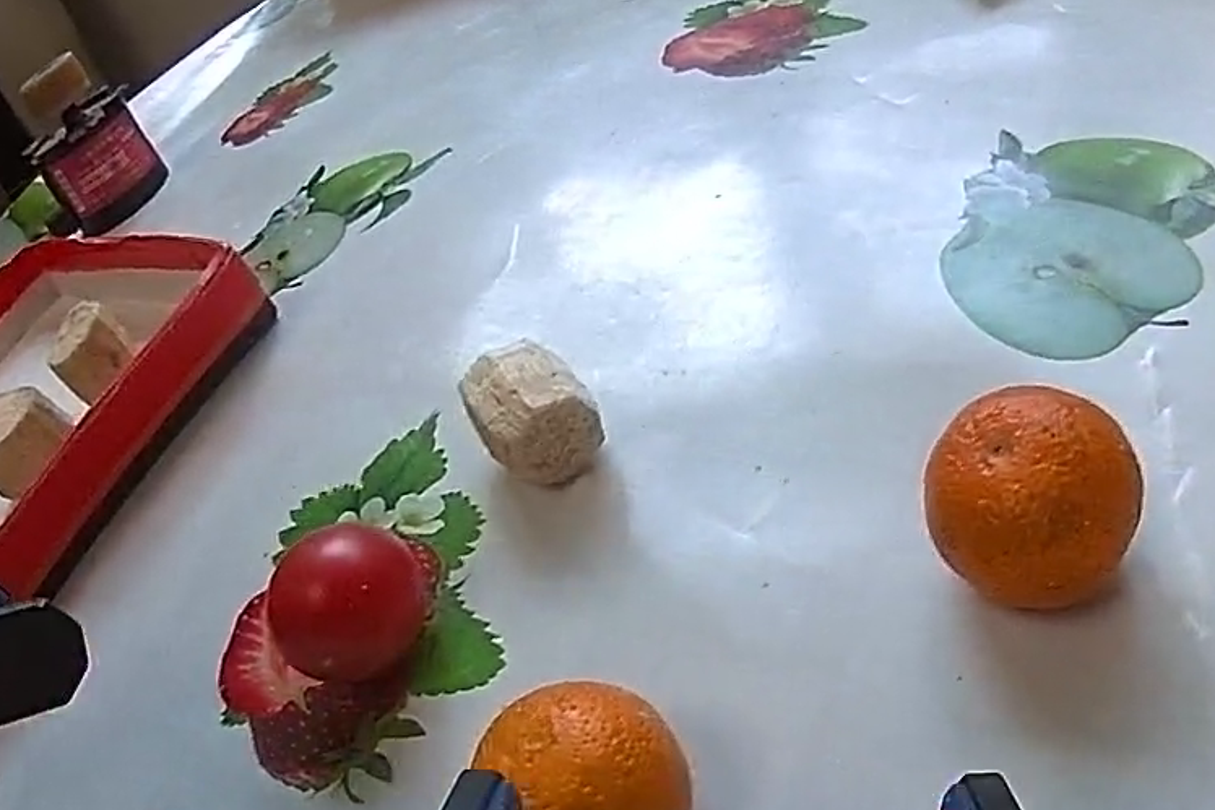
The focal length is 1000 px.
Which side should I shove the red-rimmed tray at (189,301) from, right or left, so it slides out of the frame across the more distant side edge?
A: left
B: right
A
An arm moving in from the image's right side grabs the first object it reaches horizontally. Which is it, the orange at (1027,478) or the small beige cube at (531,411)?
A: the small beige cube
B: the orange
B
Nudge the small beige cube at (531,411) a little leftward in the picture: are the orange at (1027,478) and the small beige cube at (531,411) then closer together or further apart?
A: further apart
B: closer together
A
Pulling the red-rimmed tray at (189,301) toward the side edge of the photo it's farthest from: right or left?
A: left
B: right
B
